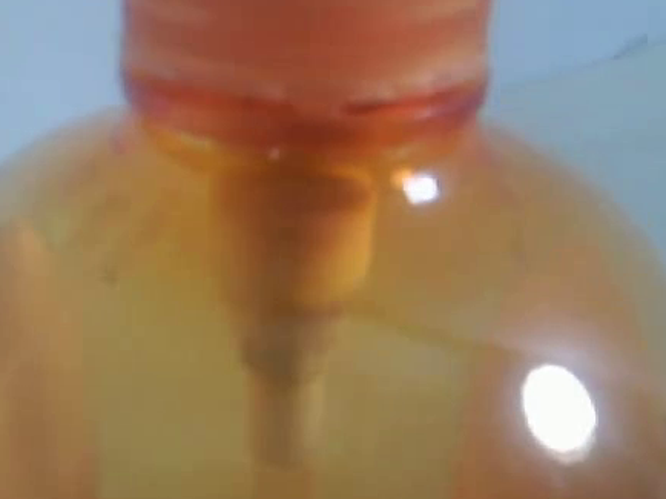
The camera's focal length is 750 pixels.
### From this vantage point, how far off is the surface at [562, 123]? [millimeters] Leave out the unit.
480

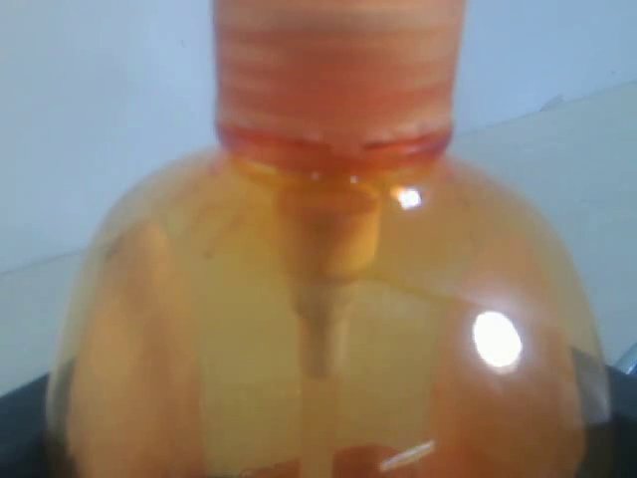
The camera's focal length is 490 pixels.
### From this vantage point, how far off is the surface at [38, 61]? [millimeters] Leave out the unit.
416

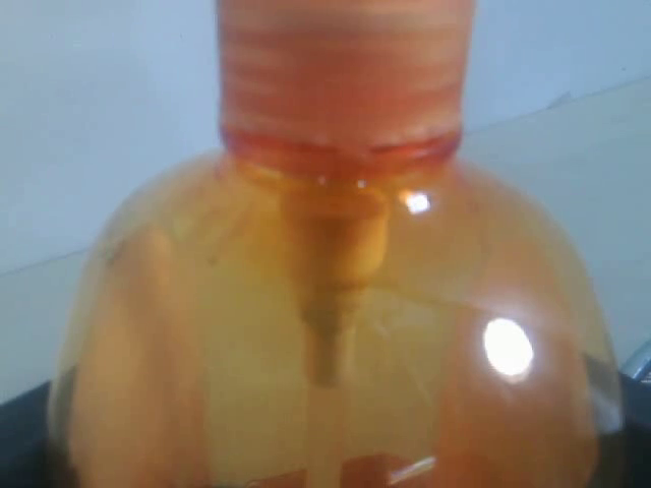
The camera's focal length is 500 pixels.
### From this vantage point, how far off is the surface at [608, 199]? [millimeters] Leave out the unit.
374

